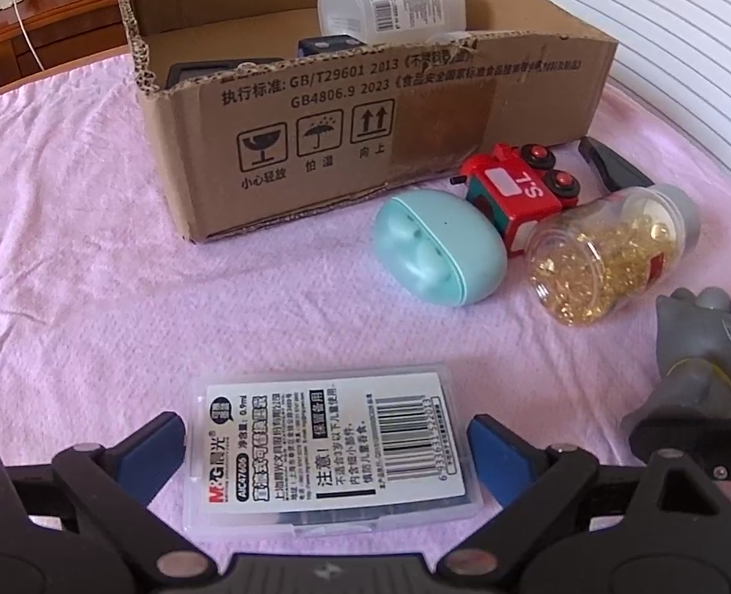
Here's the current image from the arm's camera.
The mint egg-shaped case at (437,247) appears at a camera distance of 186 millimetres.
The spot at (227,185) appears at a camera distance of 184 millimetres.
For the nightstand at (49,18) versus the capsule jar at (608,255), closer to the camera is the capsule jar.
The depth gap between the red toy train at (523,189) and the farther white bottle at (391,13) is 64 millimetres.
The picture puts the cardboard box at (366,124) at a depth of 195 millimetres.
